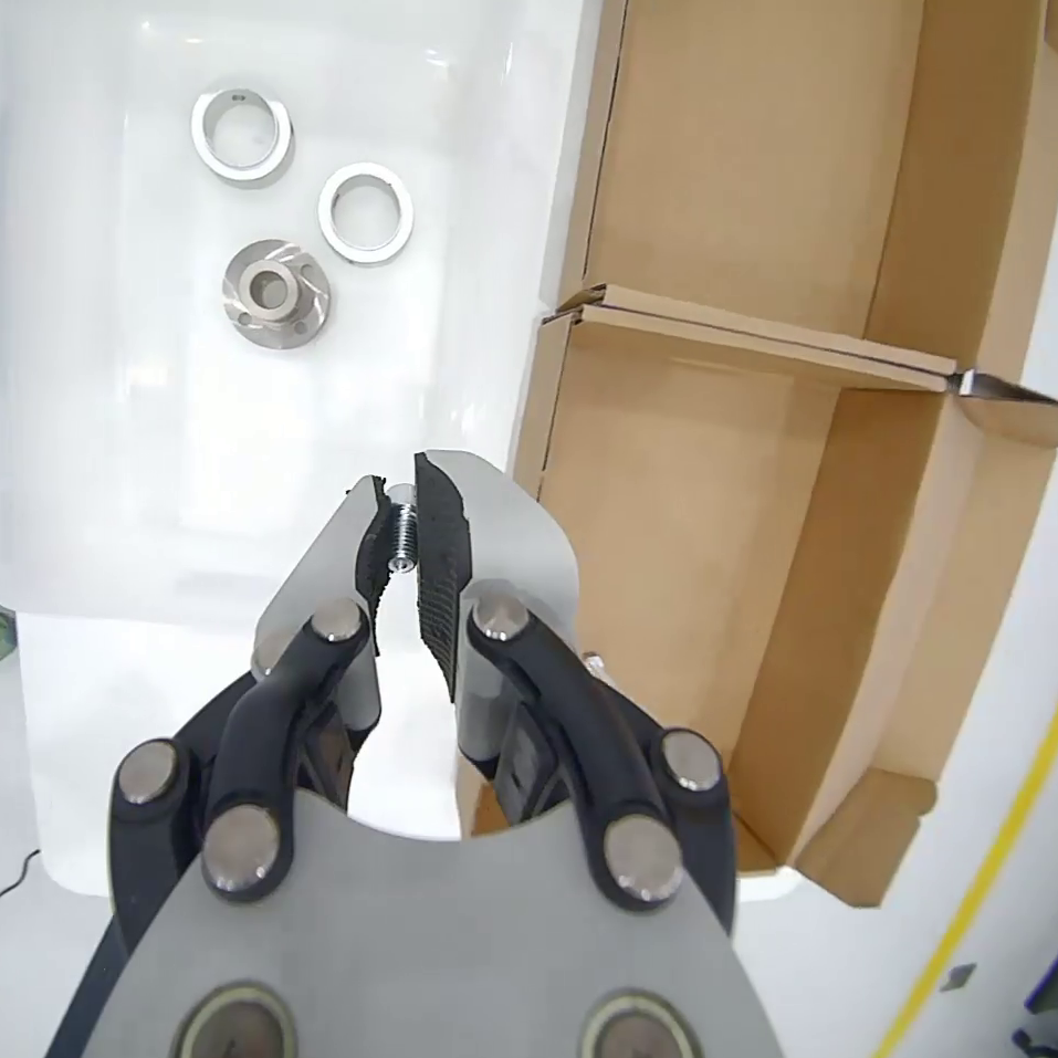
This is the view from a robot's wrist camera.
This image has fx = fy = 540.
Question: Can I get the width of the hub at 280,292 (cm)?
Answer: About 5.8 centimeters.

